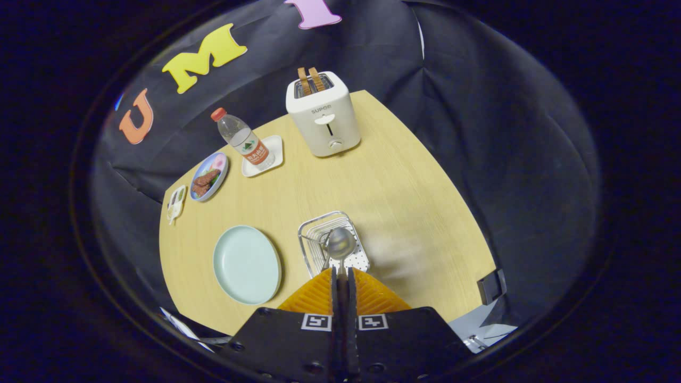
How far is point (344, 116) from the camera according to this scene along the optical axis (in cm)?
28.8

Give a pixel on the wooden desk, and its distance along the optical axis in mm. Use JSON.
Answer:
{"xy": [404, 181], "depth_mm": 326}

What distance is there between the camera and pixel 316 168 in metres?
0.39

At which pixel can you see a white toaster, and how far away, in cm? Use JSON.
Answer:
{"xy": [323, 114], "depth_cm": 27.2}

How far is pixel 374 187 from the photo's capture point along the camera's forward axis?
33.4cm

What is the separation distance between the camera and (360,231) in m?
0.30

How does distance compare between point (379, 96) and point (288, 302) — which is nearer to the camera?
point (288, 302)

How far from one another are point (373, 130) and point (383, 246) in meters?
0.32

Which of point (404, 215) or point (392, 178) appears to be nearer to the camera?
point (404, 215)

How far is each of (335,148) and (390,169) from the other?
0.422ft

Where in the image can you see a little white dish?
(176, 204)

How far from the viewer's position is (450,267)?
22.8 cm

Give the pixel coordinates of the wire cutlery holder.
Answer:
(314, 230)

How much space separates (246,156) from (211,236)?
27.4 cm

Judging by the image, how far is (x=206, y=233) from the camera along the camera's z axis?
14.07 inches

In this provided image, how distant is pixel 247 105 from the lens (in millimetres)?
524

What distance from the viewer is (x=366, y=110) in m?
0.46

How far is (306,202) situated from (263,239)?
0.13m

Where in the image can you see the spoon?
[341, 244]

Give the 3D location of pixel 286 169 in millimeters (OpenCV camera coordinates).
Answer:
(-147, -73, 406)

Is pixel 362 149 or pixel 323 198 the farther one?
pixel 362 149

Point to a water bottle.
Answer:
(243, 140)

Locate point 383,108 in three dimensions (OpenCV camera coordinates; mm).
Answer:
(114, -298, 446)
